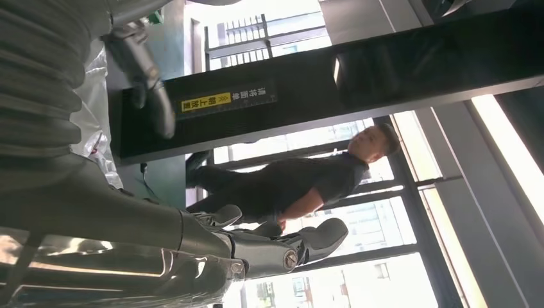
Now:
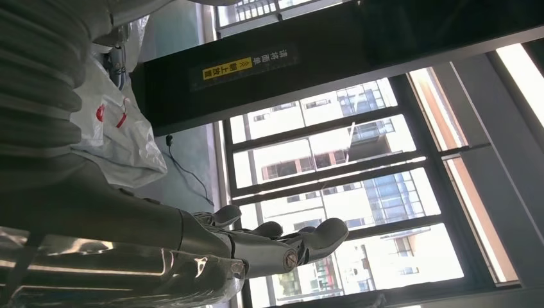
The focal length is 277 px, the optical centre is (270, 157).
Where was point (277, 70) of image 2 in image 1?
[255, 107]
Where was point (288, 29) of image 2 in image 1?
[268, 68]
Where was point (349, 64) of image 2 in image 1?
[324, 106]
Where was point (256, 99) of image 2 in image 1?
[233, 134]
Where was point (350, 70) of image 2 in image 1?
[325, 112]
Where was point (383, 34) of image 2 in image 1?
[357, 80]
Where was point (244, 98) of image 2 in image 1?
[221, 132]
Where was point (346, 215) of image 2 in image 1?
hidden
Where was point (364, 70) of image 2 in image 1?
[338, 112]
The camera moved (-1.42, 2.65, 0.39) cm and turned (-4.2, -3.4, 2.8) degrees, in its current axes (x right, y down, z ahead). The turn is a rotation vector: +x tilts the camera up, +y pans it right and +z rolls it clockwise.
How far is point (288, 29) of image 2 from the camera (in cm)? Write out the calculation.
In image 1: (268, 68)
Lens distortion: small
Without the rotation = (268, 68) rotated by (4.2, 3.4, -2.8) degrees = (280, 45)
Parallax in y = 45 - 29 = 16 px
Pixels from centre = 45 - 157 = -112 px
Depth = (focal length * move down - pixels from centre * move ahead) / parallax = (277 * 2.65 - (-112) * 0.39) / 16 = (734.05 - (-43.68)) / 16 = 777.73 / 16 = 48.6 cm
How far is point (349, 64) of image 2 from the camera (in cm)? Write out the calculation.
In image 1: (324, 106)
Lens distortion: small
Without the rotation = (324, 106) rotated by (4.2, 3.4, -2.8) degrees = (339, 81)
Parallax in y = 81 - 64 = 17 px
Pixels from centre = 81 - 157 = -76 px
Depth = (focal length * move down - pixels from centre * move ahead) / parallax = (277 * 2.65 - (-76) * 0.39) / 17 = (734.05 - (-29.64)) / 17 = 763.69 / 17 = 44.9 cm
